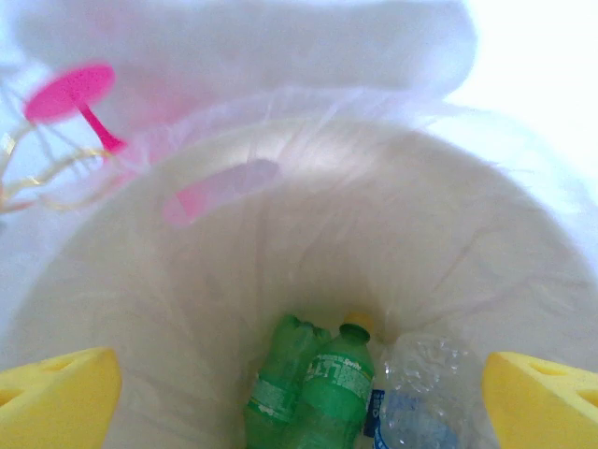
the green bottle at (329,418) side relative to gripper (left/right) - Right
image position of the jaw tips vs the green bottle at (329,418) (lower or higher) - Higher
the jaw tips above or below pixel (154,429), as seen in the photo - Above
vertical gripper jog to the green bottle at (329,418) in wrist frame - Down 21 cm
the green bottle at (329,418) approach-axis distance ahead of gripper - 15 cm
